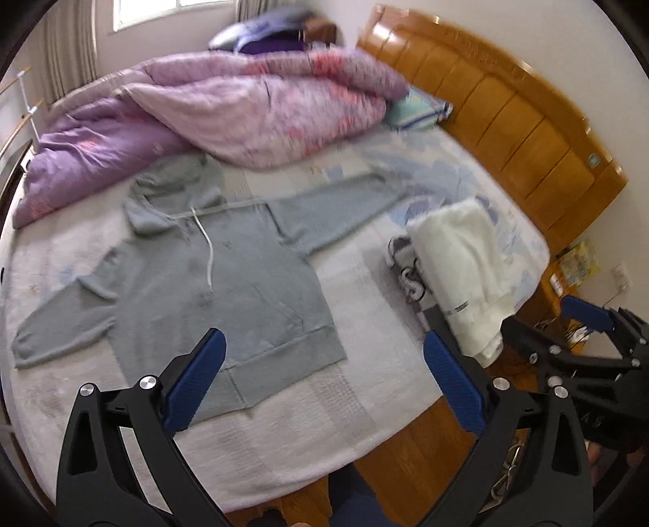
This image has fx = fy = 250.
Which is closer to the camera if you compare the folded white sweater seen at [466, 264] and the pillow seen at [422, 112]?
The folded white sweater
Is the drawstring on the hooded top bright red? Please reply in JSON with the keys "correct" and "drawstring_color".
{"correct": false, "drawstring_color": "white"}
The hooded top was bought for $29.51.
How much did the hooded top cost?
The hooded top cost $29.51.
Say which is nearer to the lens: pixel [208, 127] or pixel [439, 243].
Pixel [439, 243]
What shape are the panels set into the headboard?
The headboard panels are roughly rectangular.
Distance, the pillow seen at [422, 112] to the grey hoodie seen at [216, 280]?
Around 113.9 cm
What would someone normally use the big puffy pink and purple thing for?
Keeping warm in bed
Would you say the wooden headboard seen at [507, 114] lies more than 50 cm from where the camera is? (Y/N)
Y
